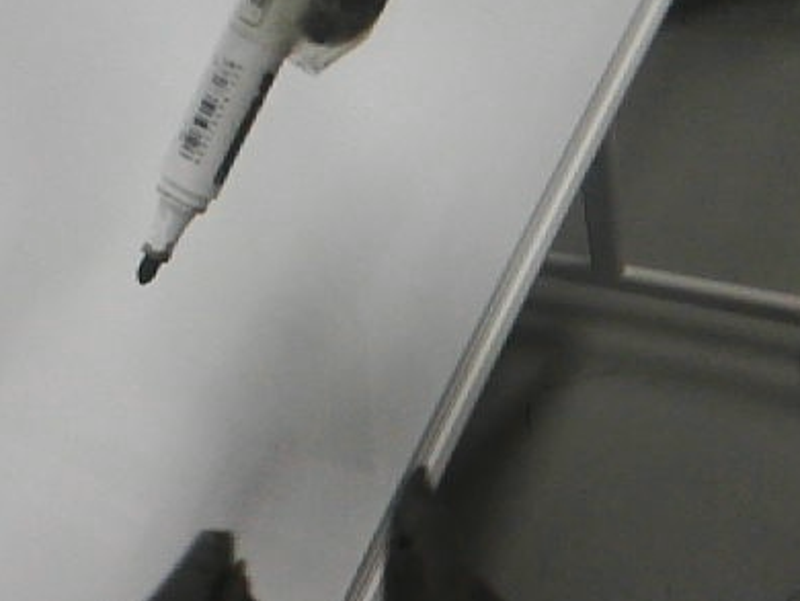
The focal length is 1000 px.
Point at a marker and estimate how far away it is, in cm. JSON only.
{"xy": [263, 33], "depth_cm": 21.5}
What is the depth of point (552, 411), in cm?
126.6
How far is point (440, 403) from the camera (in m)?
0.449
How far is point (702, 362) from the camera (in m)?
1.250
